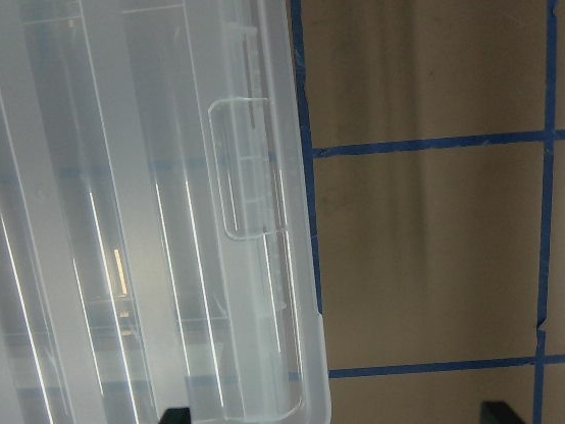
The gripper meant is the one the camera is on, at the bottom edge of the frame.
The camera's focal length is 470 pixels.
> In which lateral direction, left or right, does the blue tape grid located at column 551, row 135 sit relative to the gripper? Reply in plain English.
Going by the photo, right.
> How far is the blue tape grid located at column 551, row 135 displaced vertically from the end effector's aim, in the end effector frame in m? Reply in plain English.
I'd say 0.130 metres up.
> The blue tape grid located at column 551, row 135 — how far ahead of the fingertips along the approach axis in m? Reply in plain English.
Approximately 0.318 metres.
